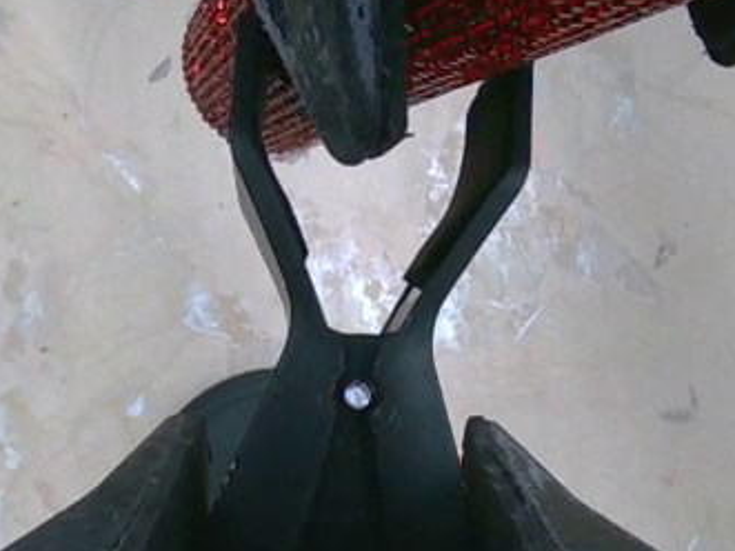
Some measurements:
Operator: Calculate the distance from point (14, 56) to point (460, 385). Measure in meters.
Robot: 0.242 meters
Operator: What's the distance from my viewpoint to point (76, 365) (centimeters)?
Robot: 39.0 centimeters
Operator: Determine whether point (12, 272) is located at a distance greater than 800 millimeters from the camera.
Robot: Nope
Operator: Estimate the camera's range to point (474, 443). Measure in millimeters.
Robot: 132 millimeters
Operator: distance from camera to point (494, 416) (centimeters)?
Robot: 40.3 centimeters
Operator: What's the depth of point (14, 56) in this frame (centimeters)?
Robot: 42.5 centimeters
